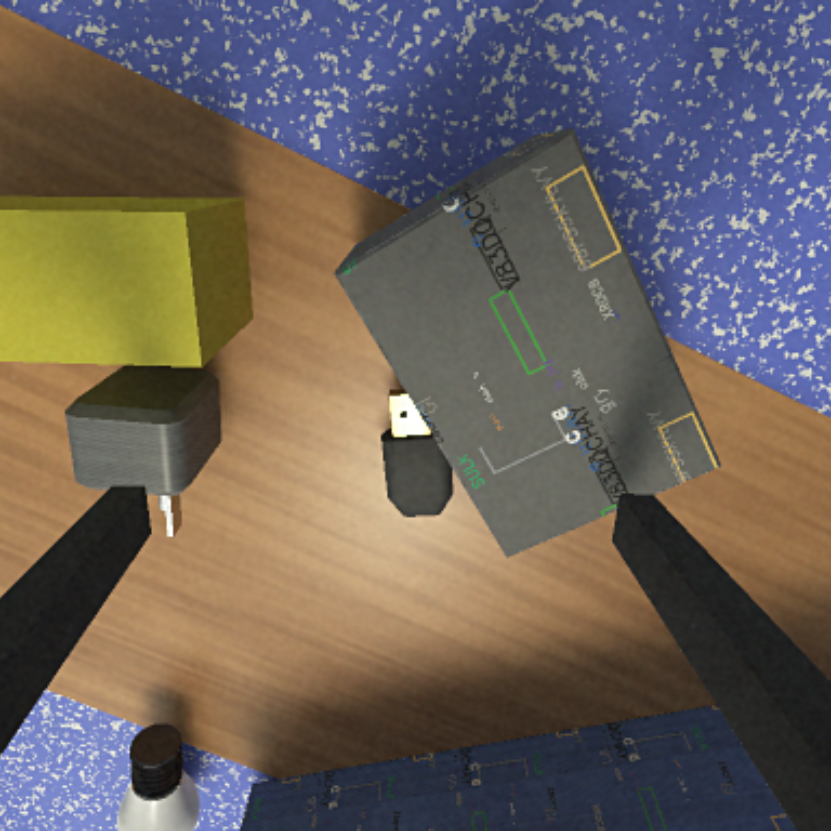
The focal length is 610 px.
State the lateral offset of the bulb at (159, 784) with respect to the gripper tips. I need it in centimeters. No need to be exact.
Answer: Left: 7 centimeters
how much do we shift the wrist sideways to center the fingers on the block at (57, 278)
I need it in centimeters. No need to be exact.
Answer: Left: 6 centimeters
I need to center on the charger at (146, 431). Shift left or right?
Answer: Left
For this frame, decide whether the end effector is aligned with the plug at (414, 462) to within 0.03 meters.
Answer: Yes
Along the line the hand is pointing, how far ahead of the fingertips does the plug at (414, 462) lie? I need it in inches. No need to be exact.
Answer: Approximately 2 inches
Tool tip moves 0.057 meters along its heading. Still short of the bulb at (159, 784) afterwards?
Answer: No
